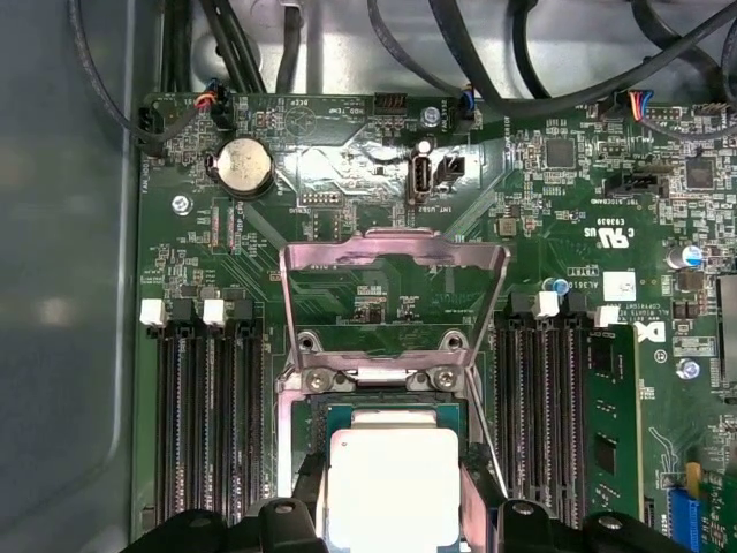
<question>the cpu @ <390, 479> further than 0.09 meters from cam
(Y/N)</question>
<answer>Y.</answer>
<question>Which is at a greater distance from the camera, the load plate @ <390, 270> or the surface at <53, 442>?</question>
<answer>The load plate @ <390, 270> is the farther one.</answer>
